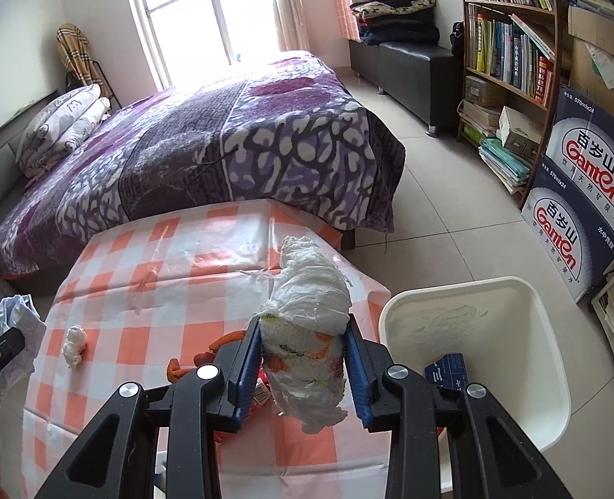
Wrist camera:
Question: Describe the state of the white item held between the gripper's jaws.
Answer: It is crumpled and bunched up.

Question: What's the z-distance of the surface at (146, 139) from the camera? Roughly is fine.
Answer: 548 mm

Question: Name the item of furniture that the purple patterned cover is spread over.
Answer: The bed

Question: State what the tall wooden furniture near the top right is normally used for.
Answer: Storing books

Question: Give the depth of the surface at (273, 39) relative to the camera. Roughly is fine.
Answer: 1771 mm

